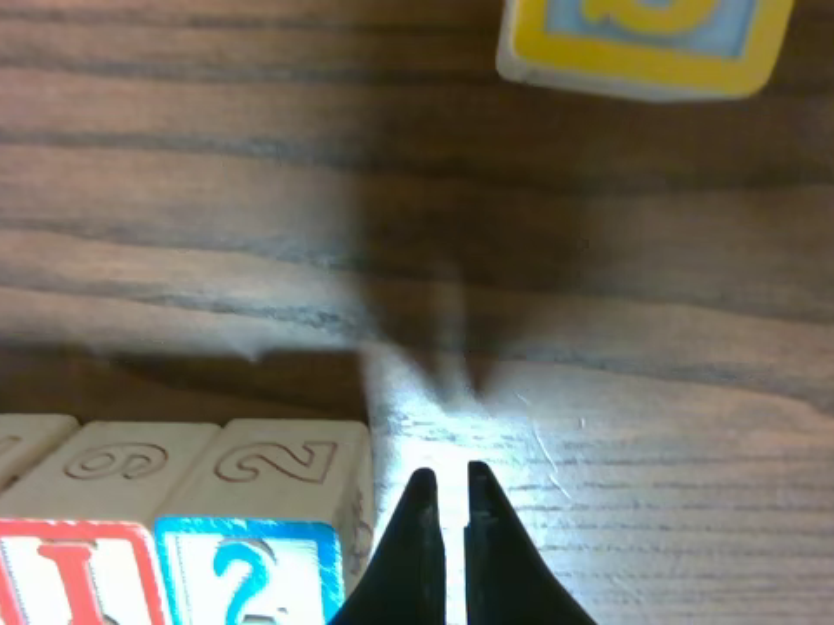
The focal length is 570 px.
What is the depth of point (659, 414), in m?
0.11
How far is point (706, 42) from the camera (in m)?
0.06
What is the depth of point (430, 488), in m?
0.09
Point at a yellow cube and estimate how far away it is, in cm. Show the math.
Location: (661, 51)
Edge pixels: (499, 50), (779, 50)
Size in pixels = 779 − 499 = 280 px
Actual size ≈ 3.1 cm
Distance from the camera = focal length × actual size ÷ size in pixels = 570 × 3.1 ÷ 280 = 6.3 cm
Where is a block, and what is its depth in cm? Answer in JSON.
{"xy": [266, 518], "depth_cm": 8.6}
